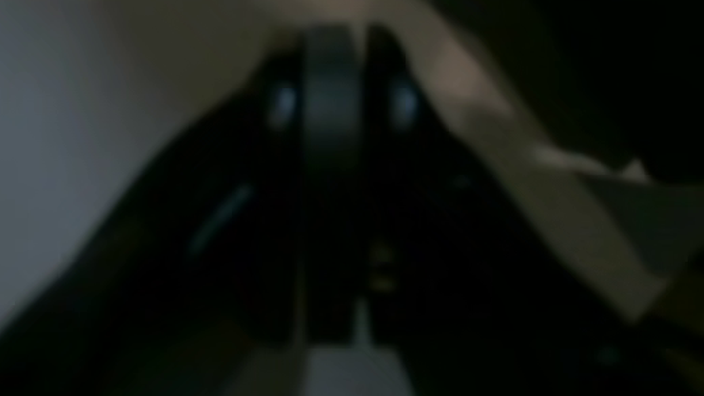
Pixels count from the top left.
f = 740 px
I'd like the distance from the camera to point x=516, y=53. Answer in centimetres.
It's about 13.7 cm away.
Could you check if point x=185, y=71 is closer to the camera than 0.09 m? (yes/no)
No
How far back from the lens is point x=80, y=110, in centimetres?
Roughly 12.0 cm.
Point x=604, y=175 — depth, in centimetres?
Point x=604, y=175 sits about 14.6 cm away.
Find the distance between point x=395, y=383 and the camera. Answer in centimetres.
Maybe 14.2 cm.
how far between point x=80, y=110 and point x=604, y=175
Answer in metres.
Roughly 0.098 m in a straight line.
